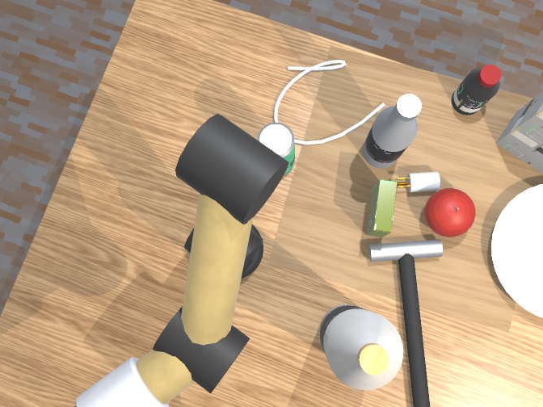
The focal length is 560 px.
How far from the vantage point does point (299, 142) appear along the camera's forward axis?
0.91 meters

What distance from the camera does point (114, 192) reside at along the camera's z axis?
0.92 m

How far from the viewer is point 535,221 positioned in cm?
87.3

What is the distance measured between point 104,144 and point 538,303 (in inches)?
28.88

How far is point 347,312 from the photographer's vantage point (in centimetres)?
68.6

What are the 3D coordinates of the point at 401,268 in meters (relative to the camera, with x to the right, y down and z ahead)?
(0.200, 0.100, 0.857)

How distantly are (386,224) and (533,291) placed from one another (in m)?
0.27

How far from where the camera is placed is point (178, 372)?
24.05 inches

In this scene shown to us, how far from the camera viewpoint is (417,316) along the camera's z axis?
0.84 metres

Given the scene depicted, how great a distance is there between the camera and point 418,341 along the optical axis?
834 mm

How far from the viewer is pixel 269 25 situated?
3.103 ft

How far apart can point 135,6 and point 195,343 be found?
0.62 m

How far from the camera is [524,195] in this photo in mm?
862

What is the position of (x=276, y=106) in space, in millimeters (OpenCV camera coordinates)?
(9, -160, 917)

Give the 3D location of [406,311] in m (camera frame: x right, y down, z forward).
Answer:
(0.206, 0.164, 0.845)
